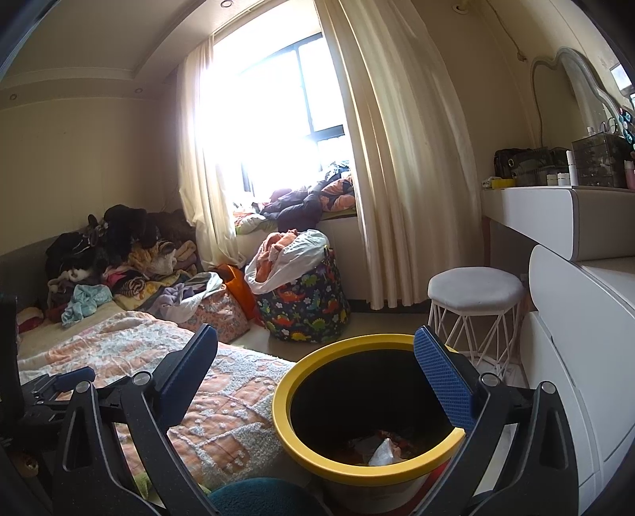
Need the camera-distance difference: the curtain at <405, 167> minus the yellow-rimmed trash bin at <286, 417>.
approx. 89 centimeters
Based on this photo, what's the distance between the white stool at <474, 296> and the spot at <156, 298>?
approx. 188 centimeters
Distance of the white stool at <474, 296> from the lens?
approx. 60 centimeters
The yellow-rimmed trash bin at <286, 417> from the curtain at <405, 167>, distance?
approx. 122 centimeters
What's the range from the camera to the spot at <142, 228>?
approx. 146 centimeters
Does the spot at <293, 133> appear closer to the camera than the spot at <371, 438> in this picture? True or false?
false
the spot at <478, 93> further than 200 centimeters from cam
True or false?
false
The spot at <187, 237> and the spot at <156, 298>: which is further from the camera?
the spot at <187, 237>
